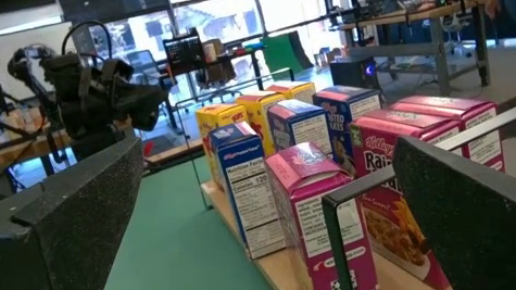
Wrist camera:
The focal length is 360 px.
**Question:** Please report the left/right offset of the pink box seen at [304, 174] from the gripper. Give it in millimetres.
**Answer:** About 25 millimetres to the right, I think.

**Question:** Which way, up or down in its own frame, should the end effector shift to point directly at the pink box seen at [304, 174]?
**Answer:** For pointing at the pink box seen at [304, 174], the required vertical shift in the tool frame is down.

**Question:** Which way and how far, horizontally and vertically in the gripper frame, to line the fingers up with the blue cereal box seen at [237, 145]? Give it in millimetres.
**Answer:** The alignment correction needed for the blue cereal box seen at [237, 145] in the gripper's own frame is 21 millimetres to the left and 104 millimetres down.

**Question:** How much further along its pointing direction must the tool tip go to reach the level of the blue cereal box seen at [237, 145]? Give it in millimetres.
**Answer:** About 206 millimetres along the axis.

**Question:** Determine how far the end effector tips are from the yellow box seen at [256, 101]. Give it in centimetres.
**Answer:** The fingertips are 37.9 centimetres from the yellow box seen at [256, 101].

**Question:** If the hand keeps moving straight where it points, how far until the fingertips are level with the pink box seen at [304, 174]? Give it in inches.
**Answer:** Something like 3.8 inches.

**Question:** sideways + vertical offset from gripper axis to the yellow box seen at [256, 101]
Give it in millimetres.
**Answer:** To line the gripper up with the yellow box seen at [256, 101] in its own frame, it should move 1 millimetre to the right and 120 millimetres down.

